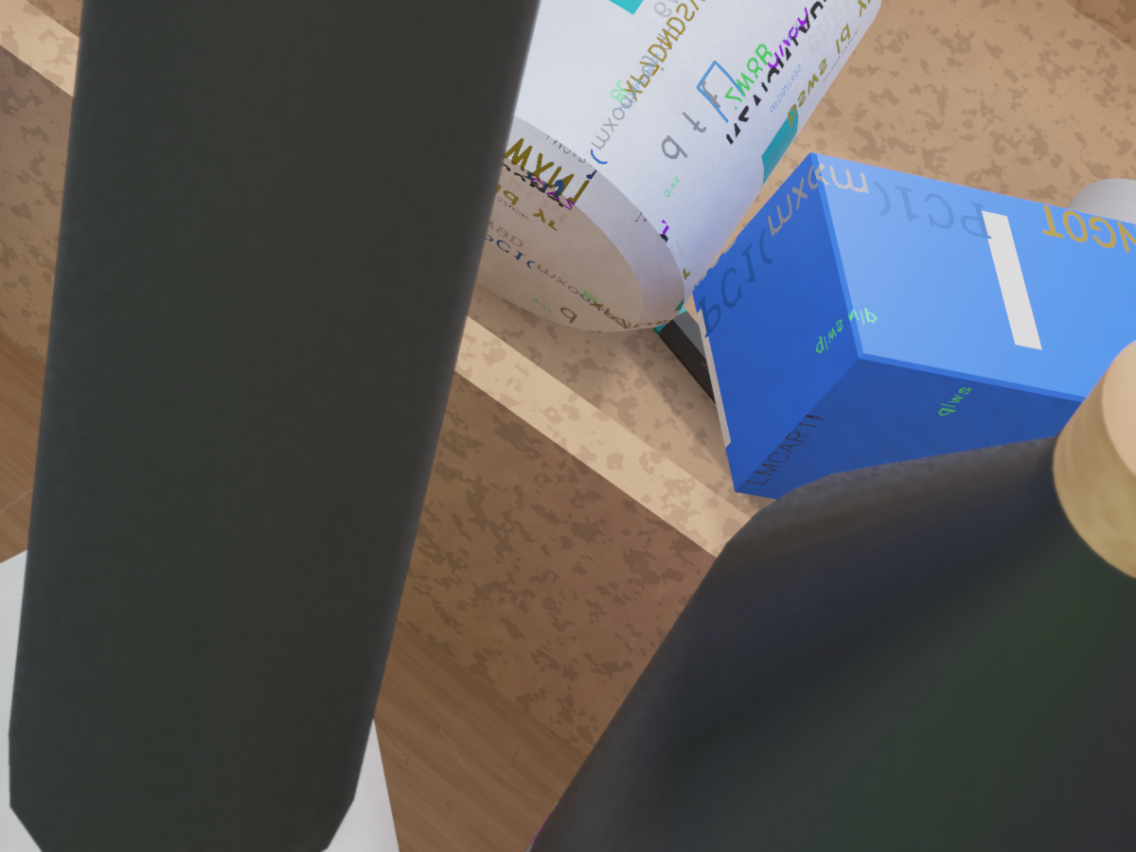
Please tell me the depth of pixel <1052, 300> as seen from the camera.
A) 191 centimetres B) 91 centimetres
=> B
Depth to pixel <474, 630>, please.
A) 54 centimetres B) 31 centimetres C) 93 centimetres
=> C
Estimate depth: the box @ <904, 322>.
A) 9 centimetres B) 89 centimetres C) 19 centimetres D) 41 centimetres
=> B
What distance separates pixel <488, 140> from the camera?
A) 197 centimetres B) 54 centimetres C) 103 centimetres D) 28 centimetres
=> B
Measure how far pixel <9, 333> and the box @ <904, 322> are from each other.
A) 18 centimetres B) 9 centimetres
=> A
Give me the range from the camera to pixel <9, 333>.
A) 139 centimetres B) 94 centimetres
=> B
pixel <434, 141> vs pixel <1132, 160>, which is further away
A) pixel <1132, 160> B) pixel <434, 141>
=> A
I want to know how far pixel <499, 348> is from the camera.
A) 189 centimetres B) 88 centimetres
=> B
